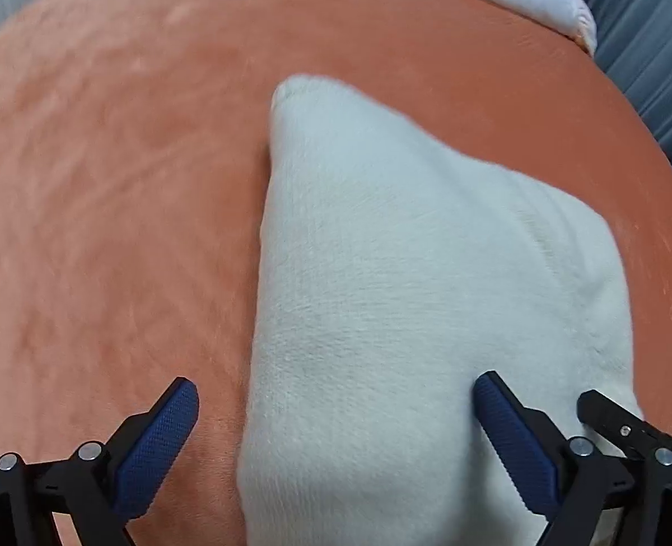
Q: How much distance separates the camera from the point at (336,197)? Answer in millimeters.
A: 151 millimeters
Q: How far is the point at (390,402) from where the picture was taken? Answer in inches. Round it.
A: 4 inches
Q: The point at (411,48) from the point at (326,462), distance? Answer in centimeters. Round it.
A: 47 centimeters
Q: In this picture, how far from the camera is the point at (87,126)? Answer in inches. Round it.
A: 8 inches
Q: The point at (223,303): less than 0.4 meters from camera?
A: Yep
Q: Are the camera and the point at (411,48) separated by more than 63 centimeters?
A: Nope
